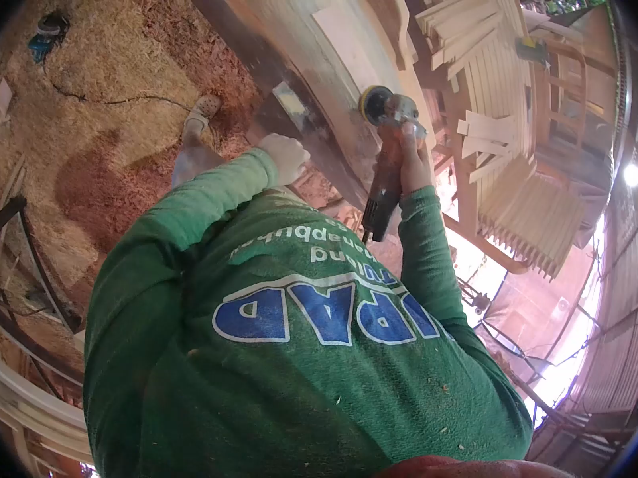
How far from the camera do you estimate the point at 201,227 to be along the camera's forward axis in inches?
10.87

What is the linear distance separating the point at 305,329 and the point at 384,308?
85 millimetres

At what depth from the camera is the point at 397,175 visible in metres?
0.381

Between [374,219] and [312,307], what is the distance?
27.9cm

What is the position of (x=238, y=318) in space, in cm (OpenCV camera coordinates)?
(-5.7, 5.6, 15.9)

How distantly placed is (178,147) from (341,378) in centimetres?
111.4

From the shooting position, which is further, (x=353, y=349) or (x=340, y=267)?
(x=340, y=267)

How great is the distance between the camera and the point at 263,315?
6.48 inches

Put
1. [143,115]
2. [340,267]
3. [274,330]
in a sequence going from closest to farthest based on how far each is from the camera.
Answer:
[274,330] < [340,267] < [143,115]

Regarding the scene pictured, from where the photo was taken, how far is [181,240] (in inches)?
9.88

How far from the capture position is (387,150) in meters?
0.377

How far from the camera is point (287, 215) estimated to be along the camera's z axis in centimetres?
29.7

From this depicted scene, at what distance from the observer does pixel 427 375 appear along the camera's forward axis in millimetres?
155

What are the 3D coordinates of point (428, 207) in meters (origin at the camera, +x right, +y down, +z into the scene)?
(0.168, -0.048, 0.349)

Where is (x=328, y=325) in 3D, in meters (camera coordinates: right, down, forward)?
(0.007, 0.064, 0.174)

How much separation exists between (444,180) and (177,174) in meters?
3.284

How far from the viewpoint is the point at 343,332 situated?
174 mm

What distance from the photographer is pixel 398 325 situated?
196 millimetres

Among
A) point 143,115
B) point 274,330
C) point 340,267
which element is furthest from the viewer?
point 143,115

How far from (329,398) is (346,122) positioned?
18.70 inches

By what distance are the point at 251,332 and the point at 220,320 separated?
2.7cm

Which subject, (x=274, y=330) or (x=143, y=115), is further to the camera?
(x=143, y=115)
